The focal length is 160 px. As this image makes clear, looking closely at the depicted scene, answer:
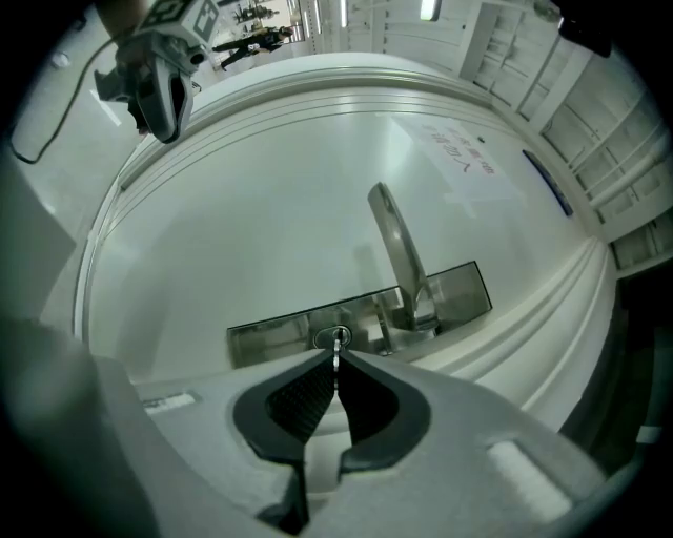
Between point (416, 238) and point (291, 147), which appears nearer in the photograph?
point (416, 238)

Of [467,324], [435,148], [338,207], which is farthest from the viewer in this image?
[435,148]

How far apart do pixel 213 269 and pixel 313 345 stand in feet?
0.562

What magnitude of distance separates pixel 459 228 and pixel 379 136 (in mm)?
242

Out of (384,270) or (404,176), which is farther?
(404,176)

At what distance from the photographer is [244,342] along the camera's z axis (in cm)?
15.6

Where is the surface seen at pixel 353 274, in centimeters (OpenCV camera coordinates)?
(1.9, 0.9, 17.9)

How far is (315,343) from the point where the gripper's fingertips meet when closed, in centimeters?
5.4

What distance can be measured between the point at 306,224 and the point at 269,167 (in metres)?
0.154

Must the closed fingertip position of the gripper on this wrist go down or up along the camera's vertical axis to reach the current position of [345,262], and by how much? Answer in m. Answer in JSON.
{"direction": "up", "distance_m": 0.059}

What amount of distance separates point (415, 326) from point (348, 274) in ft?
0.302

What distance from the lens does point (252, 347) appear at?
15.4 cm

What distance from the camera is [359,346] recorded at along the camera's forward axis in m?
0.151

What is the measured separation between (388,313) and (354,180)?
0.643 feet

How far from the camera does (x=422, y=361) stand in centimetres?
13.5

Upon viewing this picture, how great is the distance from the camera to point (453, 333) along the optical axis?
14.7 centimetres

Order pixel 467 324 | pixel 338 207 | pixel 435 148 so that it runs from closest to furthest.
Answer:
pixel 467 324, pixel 338 207, pixel 435 148

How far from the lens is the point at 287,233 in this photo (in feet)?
0.658

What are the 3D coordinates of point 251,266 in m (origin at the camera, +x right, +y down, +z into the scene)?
(-0.109, -0.001, 0.189)

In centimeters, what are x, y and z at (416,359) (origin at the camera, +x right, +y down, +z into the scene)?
(8.2, 9.5, 13.9)

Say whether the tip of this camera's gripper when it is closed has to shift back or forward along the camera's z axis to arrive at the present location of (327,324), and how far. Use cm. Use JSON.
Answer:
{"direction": "forward", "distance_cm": 5.1}

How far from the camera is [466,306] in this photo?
0.156m

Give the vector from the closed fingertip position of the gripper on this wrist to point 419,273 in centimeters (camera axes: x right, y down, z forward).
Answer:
(6.6, -4.8, 0.0)

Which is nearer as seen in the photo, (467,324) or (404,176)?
(467,324)

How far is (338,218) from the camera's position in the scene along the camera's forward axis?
0.204 metres

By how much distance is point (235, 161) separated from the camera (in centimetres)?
26.7

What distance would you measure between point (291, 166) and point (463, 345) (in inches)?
13.98
